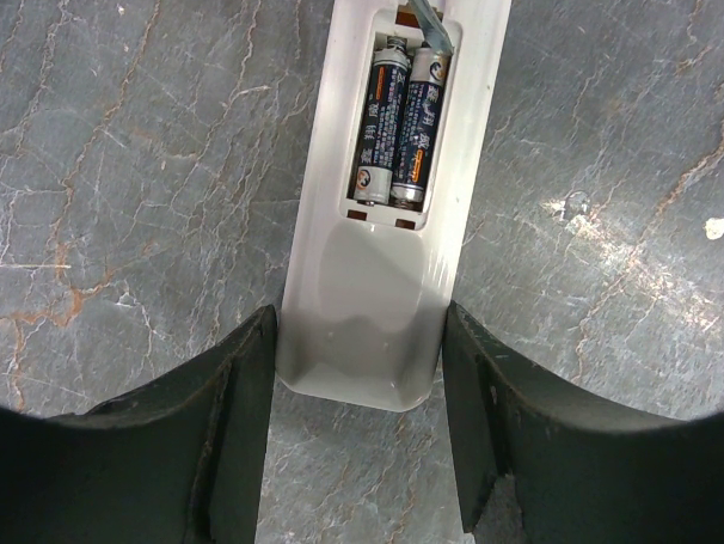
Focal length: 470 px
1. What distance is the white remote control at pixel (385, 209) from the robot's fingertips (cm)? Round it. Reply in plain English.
Measured from the fingertips, the white remote control at pixel (385, 209) is 4 cm away.
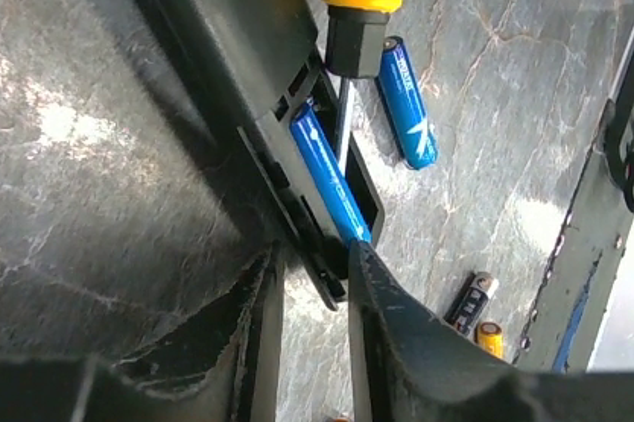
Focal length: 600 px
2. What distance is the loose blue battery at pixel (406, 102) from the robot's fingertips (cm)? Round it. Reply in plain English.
Measured from the fingertips, the loose blue battery at pixel (406, 102) is 6 cm away.
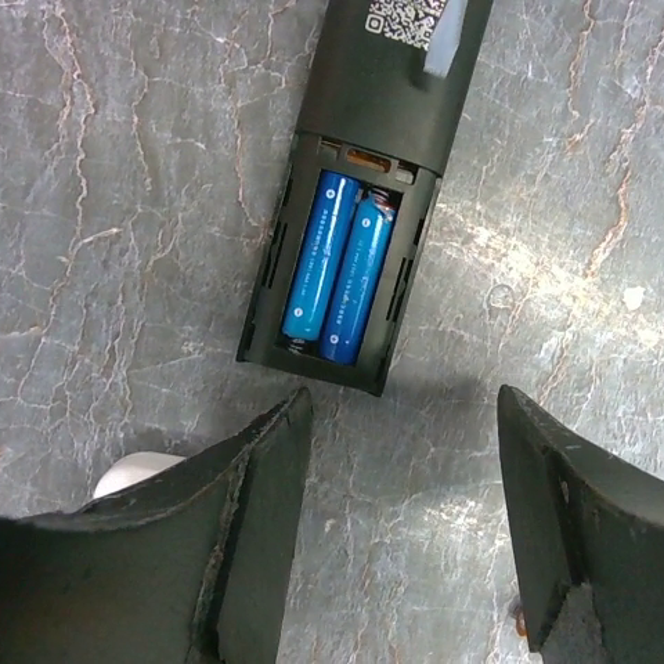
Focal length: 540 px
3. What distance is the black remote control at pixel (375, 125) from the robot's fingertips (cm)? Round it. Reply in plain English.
Measured from the fingertips, the black remote control at pixel (375, 125) is 7 cm away.
